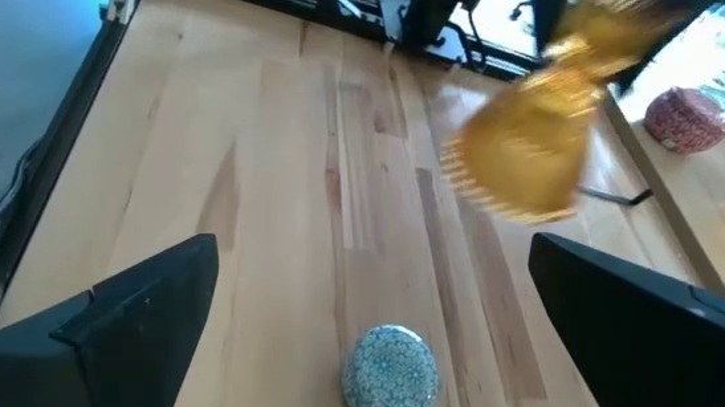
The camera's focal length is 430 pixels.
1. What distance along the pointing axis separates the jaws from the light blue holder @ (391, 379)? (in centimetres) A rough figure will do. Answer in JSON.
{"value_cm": 12}
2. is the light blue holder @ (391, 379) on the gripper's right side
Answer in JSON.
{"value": true}
